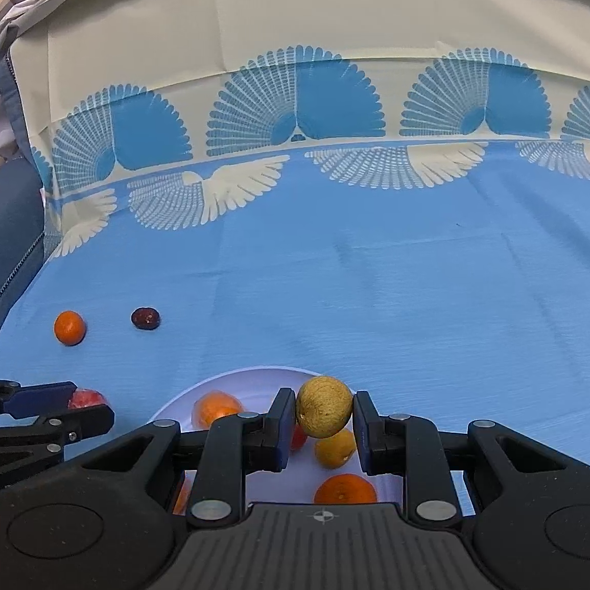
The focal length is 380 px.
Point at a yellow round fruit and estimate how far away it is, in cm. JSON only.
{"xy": [323, 399], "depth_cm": 13.6}
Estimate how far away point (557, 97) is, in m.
0.48
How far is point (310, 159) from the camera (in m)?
0.53
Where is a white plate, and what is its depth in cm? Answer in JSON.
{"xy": [255, 385], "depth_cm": 27.7}
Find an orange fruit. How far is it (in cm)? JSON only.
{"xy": [340, 489], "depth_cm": 20.1}
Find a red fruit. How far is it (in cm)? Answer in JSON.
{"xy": [82, 397], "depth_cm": 19.9}
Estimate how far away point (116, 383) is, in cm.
32.0
